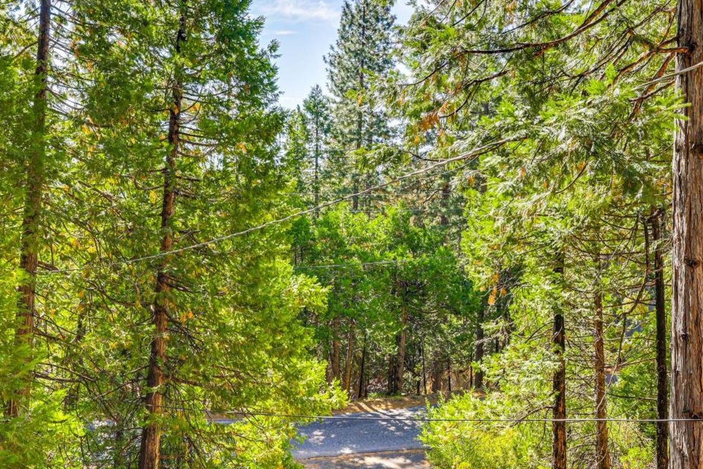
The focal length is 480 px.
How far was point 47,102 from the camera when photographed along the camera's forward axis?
4.97m

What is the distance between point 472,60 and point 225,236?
145 inches

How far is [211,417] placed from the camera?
45.9ft

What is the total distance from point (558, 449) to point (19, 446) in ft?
20.3

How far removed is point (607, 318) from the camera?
693 cm

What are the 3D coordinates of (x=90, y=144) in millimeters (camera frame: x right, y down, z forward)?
(-3170, -1090, 5474)

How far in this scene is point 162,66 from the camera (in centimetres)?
613

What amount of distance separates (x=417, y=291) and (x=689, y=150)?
16.0 m

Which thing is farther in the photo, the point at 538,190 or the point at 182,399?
the point at 182,399

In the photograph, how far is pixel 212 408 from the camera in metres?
6.50

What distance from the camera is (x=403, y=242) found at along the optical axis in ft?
64.0

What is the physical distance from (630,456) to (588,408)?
810 millimetres

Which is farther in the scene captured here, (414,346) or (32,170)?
(414,346)

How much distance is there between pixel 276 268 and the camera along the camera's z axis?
7503 mm

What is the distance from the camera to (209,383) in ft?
21.0

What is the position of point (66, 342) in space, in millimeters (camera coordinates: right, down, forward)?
(-3313, 1248, 5284)

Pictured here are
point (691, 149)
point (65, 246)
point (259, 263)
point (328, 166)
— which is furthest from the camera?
point (328, 166)

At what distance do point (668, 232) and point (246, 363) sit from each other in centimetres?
529

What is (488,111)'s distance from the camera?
20.3 metres

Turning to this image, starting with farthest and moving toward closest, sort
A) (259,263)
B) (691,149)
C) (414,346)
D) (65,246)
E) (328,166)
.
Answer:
(328,166), (414,346), (259,263), (65,246), (691,149)

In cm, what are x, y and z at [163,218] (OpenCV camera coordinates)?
(-255, -22, 624)

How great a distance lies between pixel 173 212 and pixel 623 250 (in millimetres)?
5629
